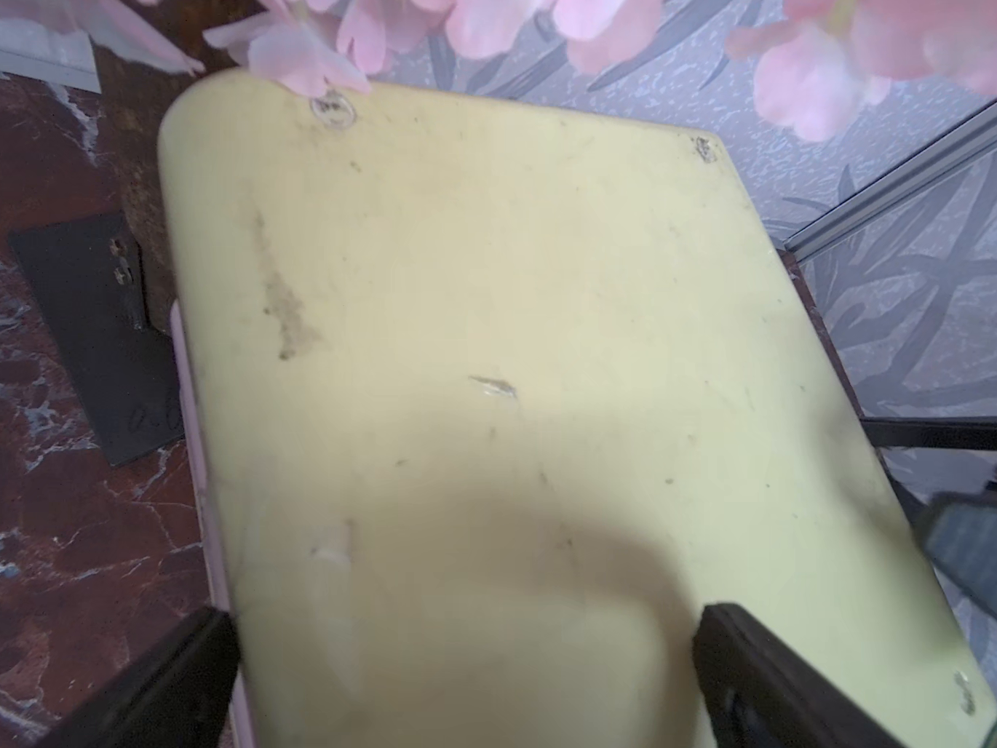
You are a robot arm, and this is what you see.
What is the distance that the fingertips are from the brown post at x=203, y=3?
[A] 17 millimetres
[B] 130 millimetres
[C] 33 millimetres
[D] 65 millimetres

B

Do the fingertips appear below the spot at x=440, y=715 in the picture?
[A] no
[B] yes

A

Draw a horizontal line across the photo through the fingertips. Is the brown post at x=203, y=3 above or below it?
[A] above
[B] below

A

